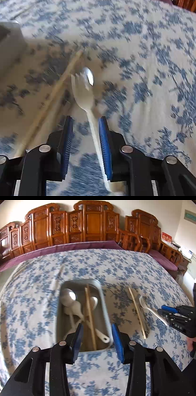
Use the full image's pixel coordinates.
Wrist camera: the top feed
measured depth of the white fork @ column 87, row 105 - 19.0 centimetres
extra depth of point column 123, row 36 over point column 78, row 111 - 9.5 centimetres
straight-line distance point column 166, row 192 to the white fork @ column 87, row 105 - 14.8 centimetres
extra depth of point column 105, row 186 over point column 166, row 192 - 8.1 centimetres
foreground pick, point column 79, row 192 vs point column 4, row 138 - point column 79, row 192
point column 72, row 37 z distance from camera - 27.3 centimetres
